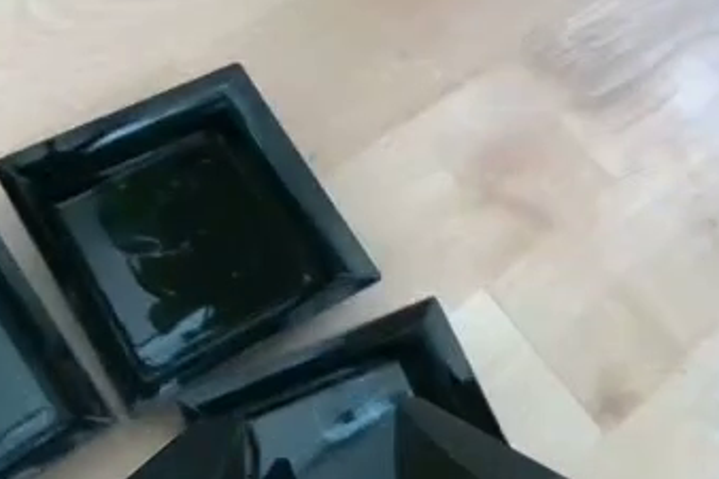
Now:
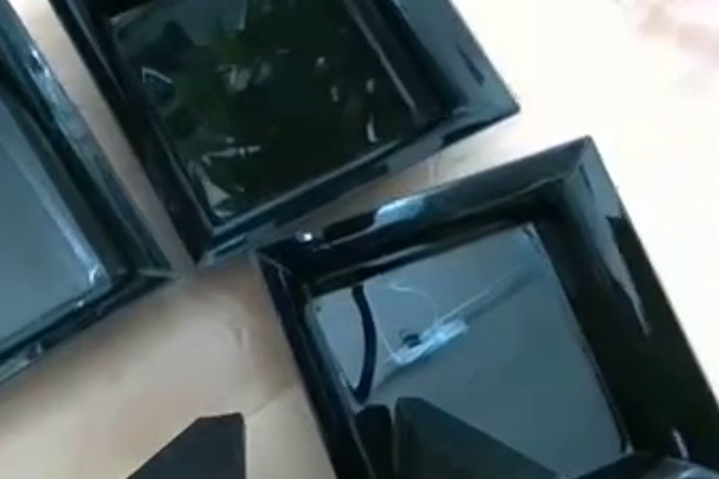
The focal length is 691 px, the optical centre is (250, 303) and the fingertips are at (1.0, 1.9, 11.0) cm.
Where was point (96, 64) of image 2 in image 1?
[43, 242]
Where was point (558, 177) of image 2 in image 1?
[416, 324]
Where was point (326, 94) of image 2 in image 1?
[234, 261]
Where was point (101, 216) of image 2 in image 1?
[51, 369]
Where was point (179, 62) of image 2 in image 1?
[115, 236]
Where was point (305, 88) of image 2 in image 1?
[217, 256]
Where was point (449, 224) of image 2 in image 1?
[336, 364]
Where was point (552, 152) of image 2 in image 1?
[408, 308]
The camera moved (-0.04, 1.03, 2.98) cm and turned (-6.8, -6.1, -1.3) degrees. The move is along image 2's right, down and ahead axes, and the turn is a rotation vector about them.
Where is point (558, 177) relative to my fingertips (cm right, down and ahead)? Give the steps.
Same point in image 1: (416, 324)
Lens distortion: small
Without the rotation = (416, 324) rotated by (6.8, 6.1, 1.3) degrees = (497, 246)
Disparity in y = 246 - 177 = 69 px
Pixels from centre = 246 - 303 = -57 px
Depth = (focal length * move down - pixels from centre * move ahead) / disparity = (691 * 1.03 - (-57) * 2.98) / 69 = (711.73 - (-169.86)) / 69 = 881.59 / 69 = 12.8 cm
Right of the camera = (x - centre x) * depth / focal length = (558 - 250) * 12.8 / 691 = 5.7 cm
Down from the camera = (y - centre y) * depth / focal length = (177 - 303) * 12.8 / 691 = -2.3 cm
From the fingertips = (right, down, depth) - fingertips = (5.7, -2.3, 12.8) - (1.0, 1.9, 11.0) = (4.7, -4.2, 1.8) cm
Between the fingers? no
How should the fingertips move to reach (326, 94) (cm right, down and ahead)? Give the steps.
Same point in image 1: (234, 261)
Lens distortion: small
Without the rotation = (234, 261) rotated by (6.8, 6.1, 1.3) degrees = (310, 178)
Disparity in y = 178 - 94 = 84 px
Pixels from centre = 178 - 303 = -125 px
Depth = (focal length * move down - pixels from centre * move ahead) / disparity = (691 * 1.03 - (-125) * 2.98) / 84 = (711.73 - (-372.5)) / 84 = 1084.23 / 84 = 12.9 cm
Right of the camera = (x - centre x) * depth / focal length = (326 - 250) * 12.9 / 691 = 1.4 cm
Down from the camera = (y - centre y) * depth / focal length = (94 - 303) * 12.9 / 691 = -3.9 cm
From the fingertips = (right, down, depth) - fingertips = (1.4, -3.9, 12.9) - (1.0, 1.9, 11.0) = (0.4, -5.8, 1.9) cm
Between the fingers? no
